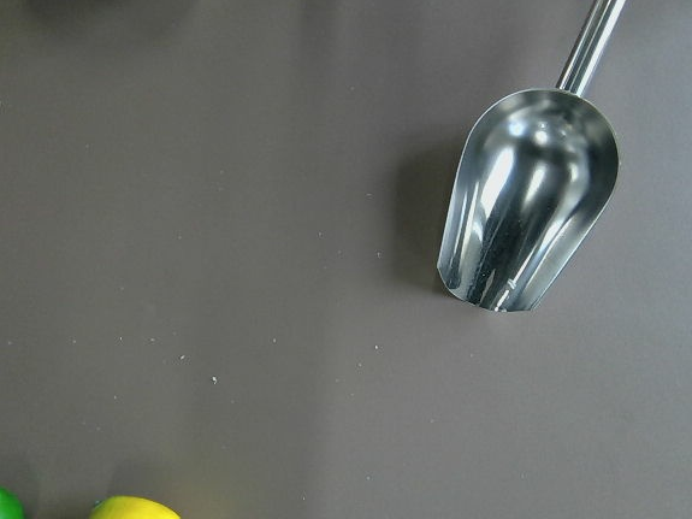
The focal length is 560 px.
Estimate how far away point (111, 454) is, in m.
0.380
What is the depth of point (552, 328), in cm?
37.8
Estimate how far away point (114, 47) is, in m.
0.405
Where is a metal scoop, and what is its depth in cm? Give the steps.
Position in the image: (539, 158)
Opposite edges: (490, 108), (617, 150)
Size in the image = √((617 − 490)² + (150 − 108)²) = 134 px
True size ≈ 8.2 cm
Depth = focal length × true size / size in the image = 560 × 8.2 / 134 = 34.3 cm
